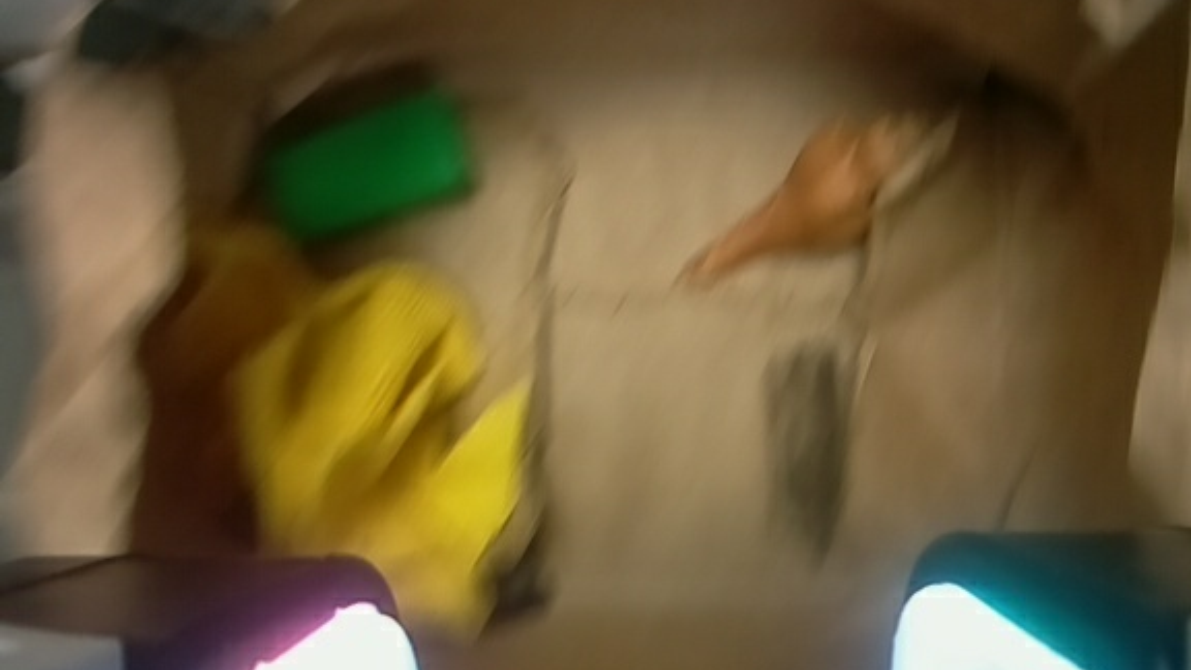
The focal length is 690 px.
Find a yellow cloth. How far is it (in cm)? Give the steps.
Location: (360, 472)
Endpoints: (236, 401), (519, 469)
Size in the image = sqrt((519 - 236)**2 + (469 - 401)**2) = 291 px
Actual size ~ 7.9 cm
Depth = focal length * actual size / size in the image = 690 * 7.9 / 291 = 18.7 cm
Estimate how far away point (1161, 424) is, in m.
0.13
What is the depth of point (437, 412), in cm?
21.8
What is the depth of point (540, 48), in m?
0.22
